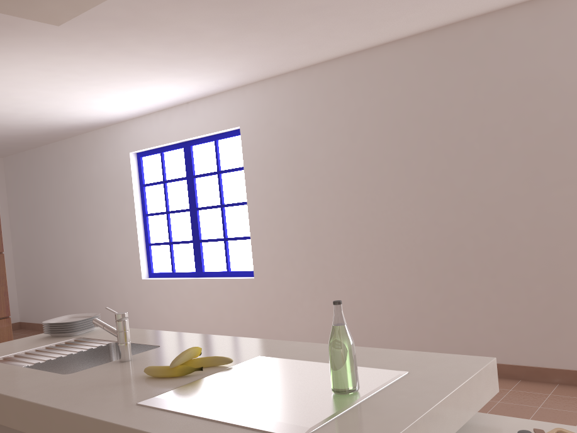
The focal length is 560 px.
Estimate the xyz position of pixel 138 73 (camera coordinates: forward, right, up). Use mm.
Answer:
(4479, -1189, 1132)

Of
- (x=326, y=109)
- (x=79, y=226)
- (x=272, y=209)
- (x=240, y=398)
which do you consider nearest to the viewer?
(x=240, y=398)

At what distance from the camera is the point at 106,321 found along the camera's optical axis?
6816 mm

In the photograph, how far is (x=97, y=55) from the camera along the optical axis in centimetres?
392

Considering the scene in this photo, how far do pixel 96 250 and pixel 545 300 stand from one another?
16.9 feet

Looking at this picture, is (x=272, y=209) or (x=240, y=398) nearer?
(x=240, y=398)

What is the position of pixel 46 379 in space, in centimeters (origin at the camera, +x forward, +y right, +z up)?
(185, -80, -54)

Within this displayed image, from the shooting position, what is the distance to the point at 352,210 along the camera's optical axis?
14.9ft

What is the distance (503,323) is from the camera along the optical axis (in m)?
3.82

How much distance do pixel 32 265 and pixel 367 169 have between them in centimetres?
554

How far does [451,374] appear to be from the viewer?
1.46 meters

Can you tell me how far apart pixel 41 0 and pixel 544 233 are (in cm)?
319

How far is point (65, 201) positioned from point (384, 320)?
4710mm

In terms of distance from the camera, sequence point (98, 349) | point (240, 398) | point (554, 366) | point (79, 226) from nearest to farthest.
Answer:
point (240, 398)
point (98, 349)
point (554, 366)
point (79, 226)

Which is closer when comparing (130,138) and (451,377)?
(451,377)

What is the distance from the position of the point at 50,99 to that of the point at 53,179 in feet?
8.49

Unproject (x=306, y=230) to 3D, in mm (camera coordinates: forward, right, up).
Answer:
(4832, 159, -123)

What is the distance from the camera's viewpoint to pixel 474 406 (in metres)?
1.43

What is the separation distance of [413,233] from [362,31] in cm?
151

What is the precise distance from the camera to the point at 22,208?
7942 millimetres

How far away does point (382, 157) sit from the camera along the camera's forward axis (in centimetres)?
433

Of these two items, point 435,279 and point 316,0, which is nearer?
point 316,0

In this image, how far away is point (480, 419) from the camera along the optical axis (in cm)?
153
